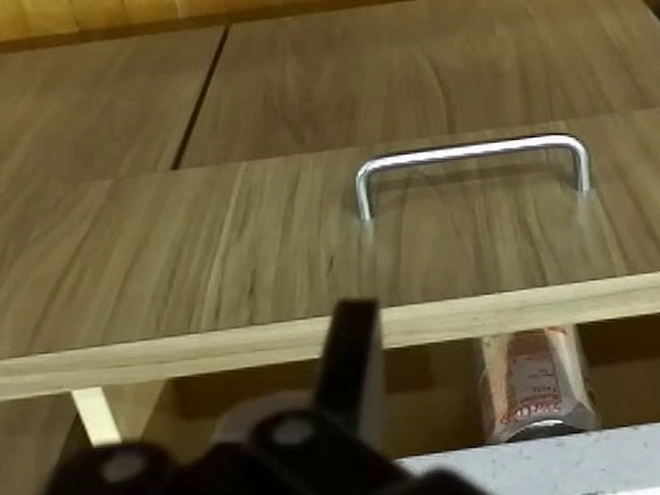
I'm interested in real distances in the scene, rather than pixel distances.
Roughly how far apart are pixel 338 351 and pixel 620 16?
852 millimetres

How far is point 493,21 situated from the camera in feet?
3.113

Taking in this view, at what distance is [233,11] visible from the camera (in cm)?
115.0

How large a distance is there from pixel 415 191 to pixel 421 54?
0.460 metres

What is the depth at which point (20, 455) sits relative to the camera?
51.0 cm

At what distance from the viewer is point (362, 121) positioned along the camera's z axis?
79.1 cm

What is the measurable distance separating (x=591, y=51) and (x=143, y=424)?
1.811 feet

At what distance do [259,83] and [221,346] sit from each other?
53.1cm

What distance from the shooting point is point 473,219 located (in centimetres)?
44.0

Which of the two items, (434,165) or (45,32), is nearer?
(434,165)

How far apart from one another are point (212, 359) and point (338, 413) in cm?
29.1

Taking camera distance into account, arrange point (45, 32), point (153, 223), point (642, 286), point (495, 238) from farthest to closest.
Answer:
point (45, 32)
point (153, 223)
point (495, 238)
point (642, 286)

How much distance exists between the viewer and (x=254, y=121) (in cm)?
82.8

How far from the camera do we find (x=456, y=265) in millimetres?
412

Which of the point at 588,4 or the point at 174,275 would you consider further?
the point at 588,4

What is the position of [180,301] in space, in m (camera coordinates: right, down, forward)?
(-0.063, 0.023, 0.425)

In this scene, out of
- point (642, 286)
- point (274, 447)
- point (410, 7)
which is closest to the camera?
point (274, 447)

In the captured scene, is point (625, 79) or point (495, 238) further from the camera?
point (625, 79)

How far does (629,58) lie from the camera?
81.3 centimetres

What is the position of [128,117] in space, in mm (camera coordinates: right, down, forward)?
(-176, -117, 881)

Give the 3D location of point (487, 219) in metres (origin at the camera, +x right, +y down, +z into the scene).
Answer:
(0.073, -0.013, 0.438)

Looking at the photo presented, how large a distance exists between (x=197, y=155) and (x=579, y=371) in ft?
1.410

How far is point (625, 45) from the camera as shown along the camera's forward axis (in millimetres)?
839
